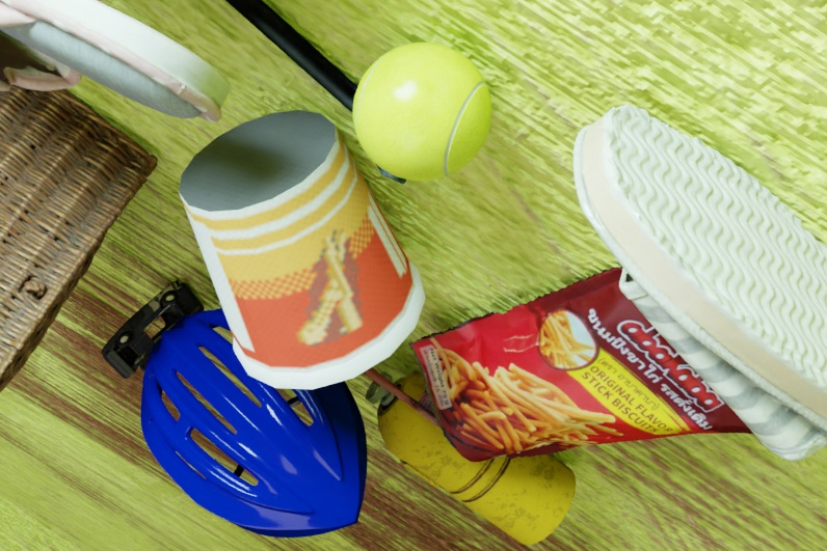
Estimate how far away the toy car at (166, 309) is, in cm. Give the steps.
Edge pixels: (110, 364), (191, 288)
Physical span ~ 9.6 cm
Span in pixels = sqrt((191 - 110)**2 + (364 - 288)**2) = 111 px
Focal length ~ 950 px
Depth = focal length * physical span / span in pixels = 950 * 9.6 / 111 = 82.2 cm
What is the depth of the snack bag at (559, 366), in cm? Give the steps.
Edge pixels: (446, 437), (730, 406)
Physical span ~ 17.8 cm
Span in pixels = sqrt((730 - 446)**2 + (437 - 406)**2) = 286 px
Depth = focal length * physical span / span in pixels = 950 * 17.8 / 286 = 59.1 cm
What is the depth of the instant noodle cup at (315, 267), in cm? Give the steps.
Edge pixels: (236, 126), (361, 374)
Physical span ~ 16.4 cm
Span in pixels = sqrt((361 - 236)**2 + (374 - 126)**2) = 278 px
Depth = focal length * physical span / span in pixels = 950 * 16.4 / 278 = 56.0 cm
